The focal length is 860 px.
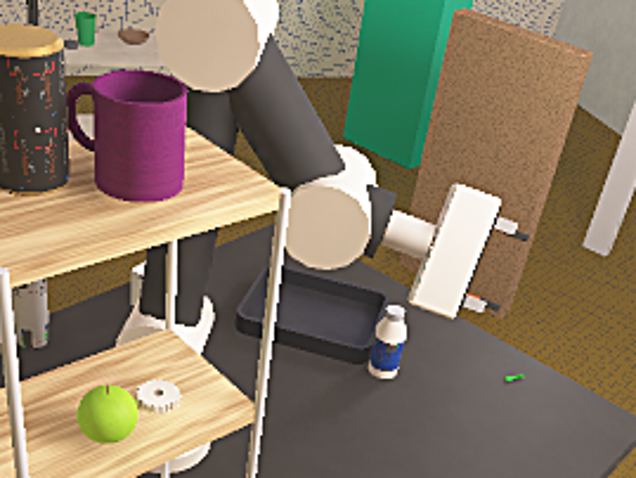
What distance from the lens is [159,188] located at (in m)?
0.739

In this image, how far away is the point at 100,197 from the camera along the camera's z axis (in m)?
0.738

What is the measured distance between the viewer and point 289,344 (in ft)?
4.875

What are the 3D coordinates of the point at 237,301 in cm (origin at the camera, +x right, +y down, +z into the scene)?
(-14.8, 11.7, 158.8)

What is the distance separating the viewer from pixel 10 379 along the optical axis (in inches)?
26.24

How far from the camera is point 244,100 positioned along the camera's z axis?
0.943 meters

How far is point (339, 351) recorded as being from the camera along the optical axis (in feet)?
4.806

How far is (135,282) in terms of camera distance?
4.937 ft

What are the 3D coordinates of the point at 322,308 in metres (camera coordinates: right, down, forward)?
(0.009, 0.131, 1.599)

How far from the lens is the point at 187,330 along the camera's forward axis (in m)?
1.100

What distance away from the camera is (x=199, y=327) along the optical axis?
44.44 inches

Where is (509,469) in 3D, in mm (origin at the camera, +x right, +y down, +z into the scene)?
(294, 351, 1289)
